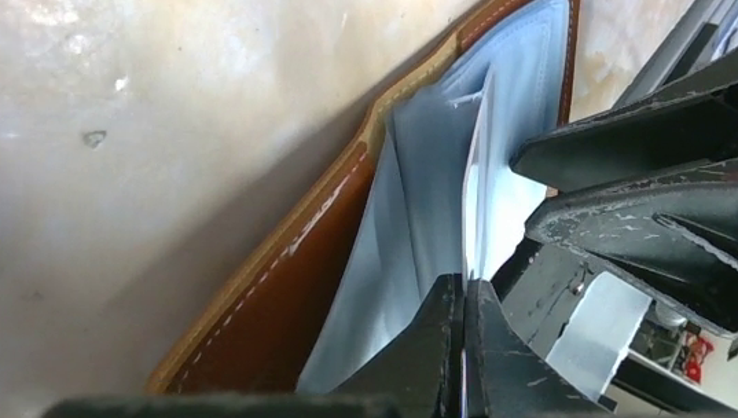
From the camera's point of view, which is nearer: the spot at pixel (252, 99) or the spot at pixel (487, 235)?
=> the spot at pixel (252, 99)
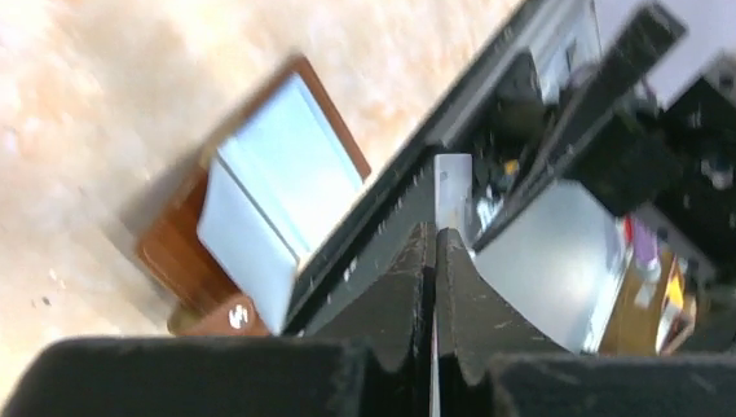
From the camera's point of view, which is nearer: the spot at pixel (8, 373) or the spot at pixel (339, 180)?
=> the spot at pixel (8, 373)
